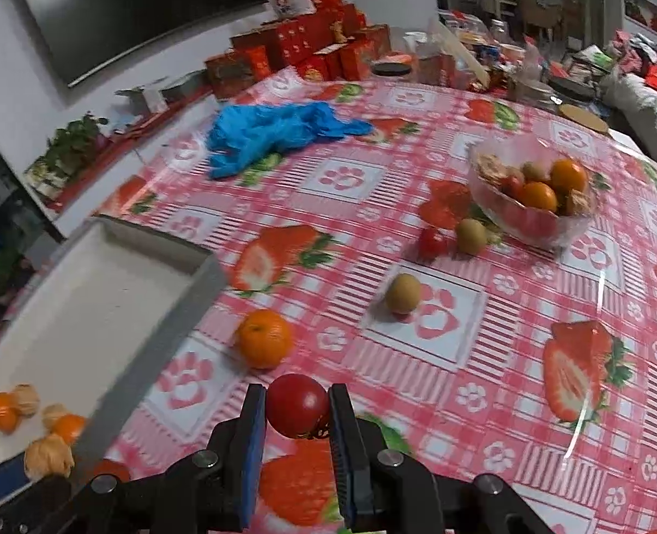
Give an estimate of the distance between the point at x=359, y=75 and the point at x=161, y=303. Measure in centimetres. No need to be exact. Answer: Roughly 234 centimetres
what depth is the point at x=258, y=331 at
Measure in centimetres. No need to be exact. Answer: Roughly 19 centimetres
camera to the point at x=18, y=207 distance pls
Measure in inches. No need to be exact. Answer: Roughly 38 inches
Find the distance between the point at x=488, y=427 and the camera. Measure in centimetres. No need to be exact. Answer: Roughly 16 centimetres
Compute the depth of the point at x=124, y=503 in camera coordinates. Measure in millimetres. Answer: Roughly 54 millimetres
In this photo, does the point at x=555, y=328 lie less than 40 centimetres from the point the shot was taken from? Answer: Yes
